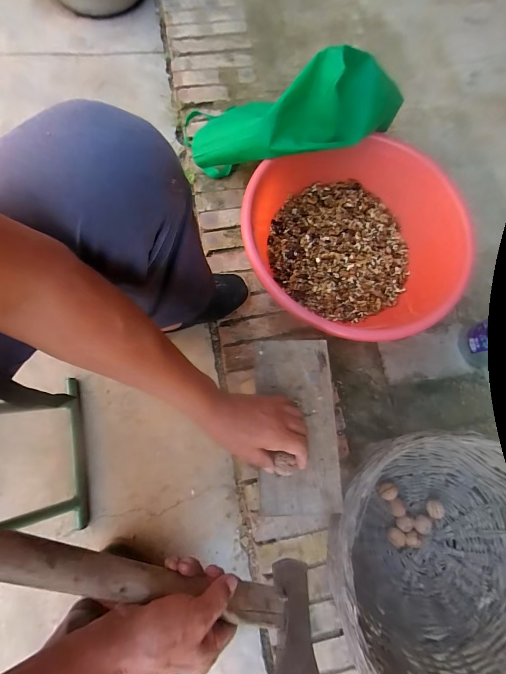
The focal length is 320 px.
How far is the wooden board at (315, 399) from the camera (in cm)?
48.4
